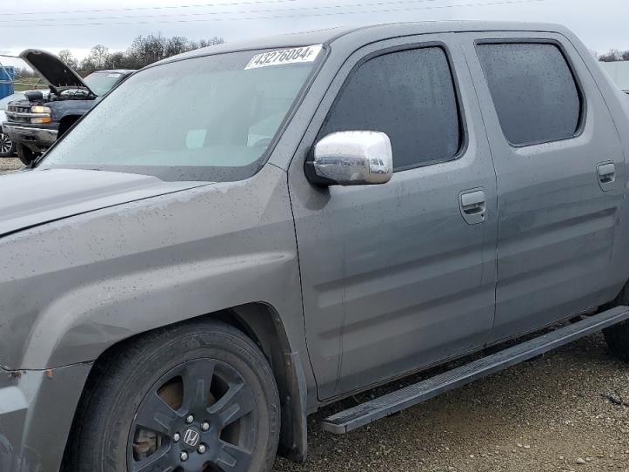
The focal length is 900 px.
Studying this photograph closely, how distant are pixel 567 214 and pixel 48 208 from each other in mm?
2401

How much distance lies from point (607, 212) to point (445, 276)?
1.22m

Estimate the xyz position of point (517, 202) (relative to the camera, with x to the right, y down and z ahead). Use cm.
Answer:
(87, -14, 392)

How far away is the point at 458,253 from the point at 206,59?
1.39 metres

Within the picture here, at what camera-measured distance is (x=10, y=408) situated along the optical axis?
8.12ft

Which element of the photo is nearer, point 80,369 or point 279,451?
point 80,369

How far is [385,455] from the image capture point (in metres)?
3.86

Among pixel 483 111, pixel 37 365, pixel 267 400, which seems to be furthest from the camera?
pixel 483 111

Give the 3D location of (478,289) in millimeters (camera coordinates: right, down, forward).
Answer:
(686, 226, 3798)

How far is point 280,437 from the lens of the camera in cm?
328

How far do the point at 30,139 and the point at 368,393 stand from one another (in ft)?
34.8

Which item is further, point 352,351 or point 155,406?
point 352,351

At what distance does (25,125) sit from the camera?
45.9 ft

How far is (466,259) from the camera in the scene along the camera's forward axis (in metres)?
3.72

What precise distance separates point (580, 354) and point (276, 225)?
294 cm

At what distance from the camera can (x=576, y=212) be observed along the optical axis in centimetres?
424

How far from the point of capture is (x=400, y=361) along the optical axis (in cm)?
358

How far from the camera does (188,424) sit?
290 cm

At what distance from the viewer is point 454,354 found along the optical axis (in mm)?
3825

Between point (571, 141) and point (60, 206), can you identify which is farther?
point (571, 141)

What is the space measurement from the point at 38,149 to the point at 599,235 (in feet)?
36.4

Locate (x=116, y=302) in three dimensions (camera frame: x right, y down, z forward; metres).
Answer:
(-0.60, 0.20, 2.67)

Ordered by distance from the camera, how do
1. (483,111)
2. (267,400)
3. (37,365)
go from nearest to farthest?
1. (37,365)
2. (267,400)
3. (483,111)
